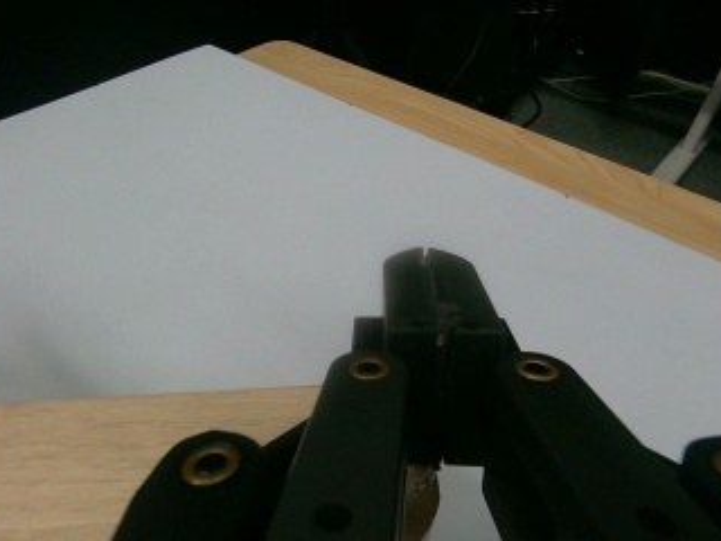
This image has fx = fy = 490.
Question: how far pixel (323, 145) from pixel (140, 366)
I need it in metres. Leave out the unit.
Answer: 0.215

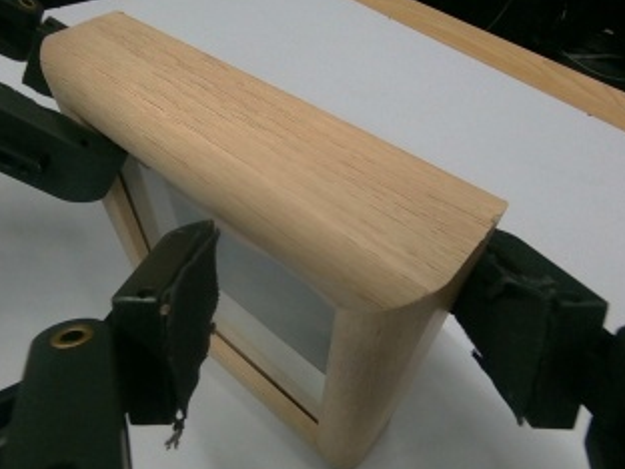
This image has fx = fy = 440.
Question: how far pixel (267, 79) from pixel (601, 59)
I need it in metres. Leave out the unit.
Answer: 1.741

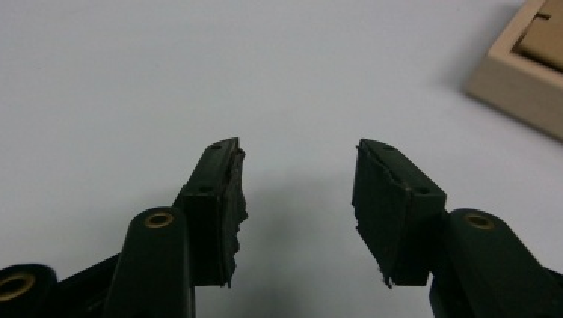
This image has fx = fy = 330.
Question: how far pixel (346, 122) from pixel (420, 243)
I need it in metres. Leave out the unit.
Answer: 0.112

